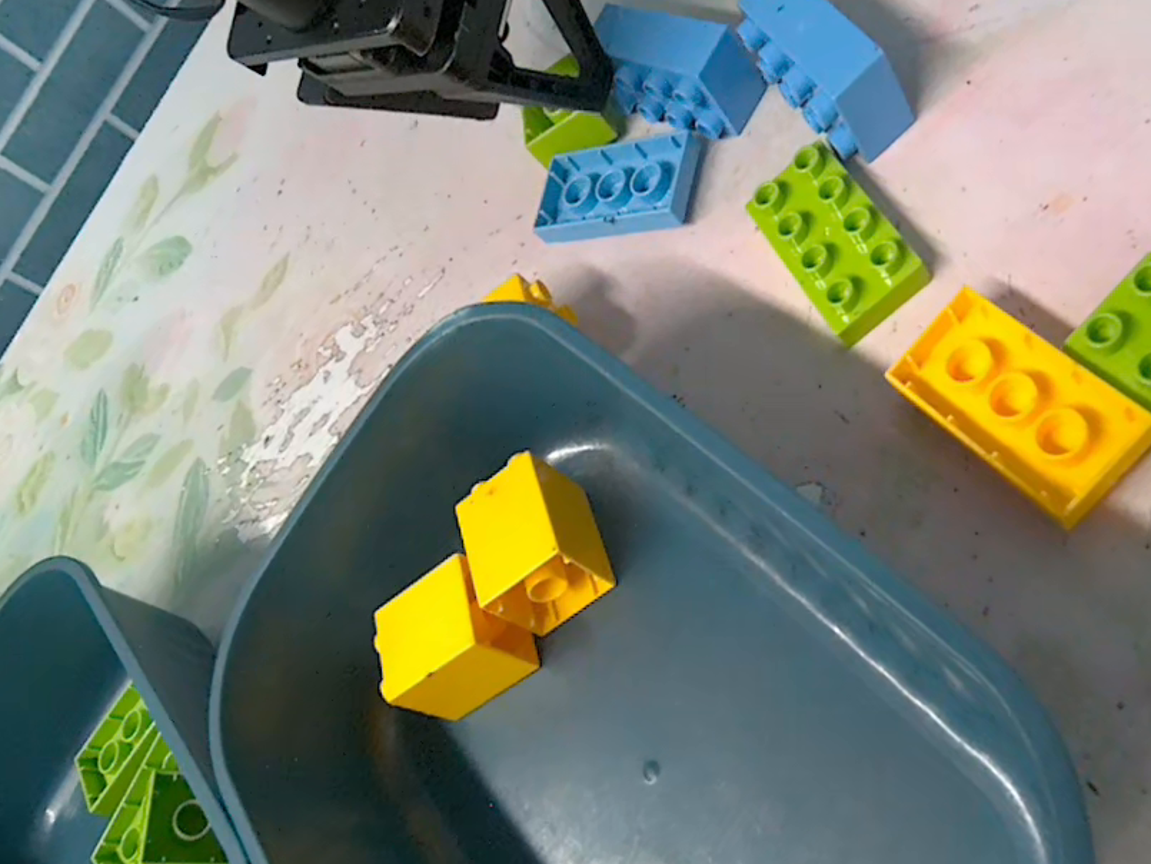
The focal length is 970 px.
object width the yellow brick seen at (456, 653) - 1.7 inches.
